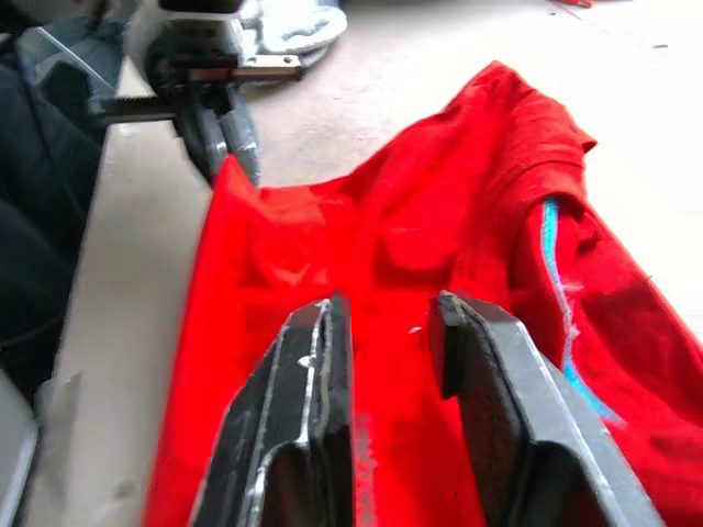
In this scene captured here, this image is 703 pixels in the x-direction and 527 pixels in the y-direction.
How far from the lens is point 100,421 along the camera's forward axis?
198 millimetres

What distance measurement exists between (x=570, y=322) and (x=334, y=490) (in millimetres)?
135

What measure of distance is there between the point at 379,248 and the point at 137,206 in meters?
0.184

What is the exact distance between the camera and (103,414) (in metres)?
0.199

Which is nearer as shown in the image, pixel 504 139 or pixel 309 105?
pixel 504 139

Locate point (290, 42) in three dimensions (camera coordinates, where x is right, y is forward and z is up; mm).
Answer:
(-53, 373, 195)

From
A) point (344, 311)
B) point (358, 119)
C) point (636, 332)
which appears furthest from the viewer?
point (358, 119)

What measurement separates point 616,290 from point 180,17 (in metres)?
0.251

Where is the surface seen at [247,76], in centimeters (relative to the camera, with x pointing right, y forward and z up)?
(-6.1, 25.1, 11.1)

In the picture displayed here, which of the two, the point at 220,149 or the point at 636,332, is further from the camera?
the point at 220,149

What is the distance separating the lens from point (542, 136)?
18.7 centimetres

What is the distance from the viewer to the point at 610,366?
154 mm

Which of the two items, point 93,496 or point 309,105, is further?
point 309,105

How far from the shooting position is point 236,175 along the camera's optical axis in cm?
20.4

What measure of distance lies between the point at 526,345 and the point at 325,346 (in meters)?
0.034

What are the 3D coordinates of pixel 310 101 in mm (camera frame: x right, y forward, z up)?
(-31, 326, 124)

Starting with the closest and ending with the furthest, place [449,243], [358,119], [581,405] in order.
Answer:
[581,405]
[449,243]
[358,119]

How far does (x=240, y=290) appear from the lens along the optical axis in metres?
0.183

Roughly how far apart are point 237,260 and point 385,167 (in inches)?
3.89

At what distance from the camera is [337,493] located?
6.3cm

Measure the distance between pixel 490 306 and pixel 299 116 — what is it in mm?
268

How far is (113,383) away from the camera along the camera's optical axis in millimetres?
208

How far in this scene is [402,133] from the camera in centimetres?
23.9
